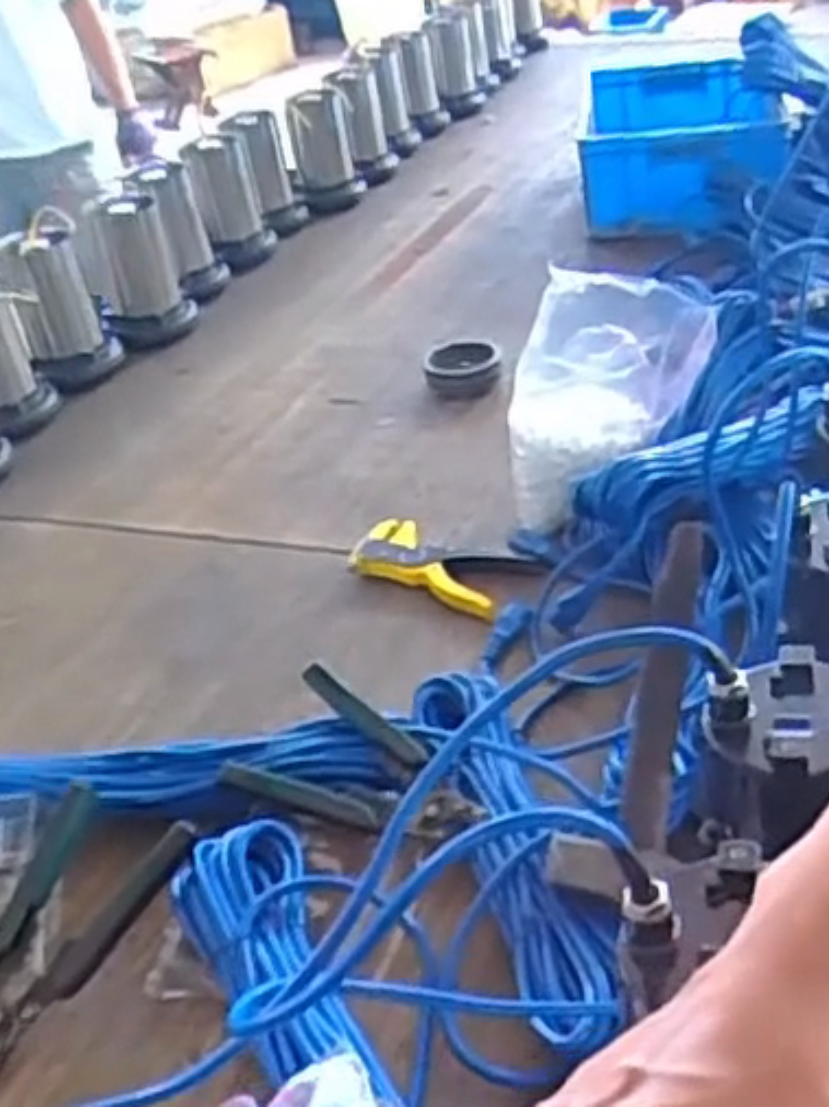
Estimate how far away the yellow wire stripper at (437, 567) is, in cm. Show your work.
Opposite edges: (382, 519), (539, 569)
Physical size ≈ 14.6 cm
Apparent size = √((539 − 382)² + (569 − 519)²) = 165 px
Focal length ≈ 1290 px
Depth = focal length × physical size ÷ apparent size = 1290 × 14.6 ÷ 165 = 114.1 cm
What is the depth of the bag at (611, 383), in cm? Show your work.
Opposite edges: (638, 276), (548, 532)
Physical size ≈ 24.4 cm
Apparent size = √((638 − 548)² + (532 − 276)²) = 271 px
Depth = focal length × physical size ÷ apparent size = 1290 × 24.4 ÷ 271 = 116.1 cm
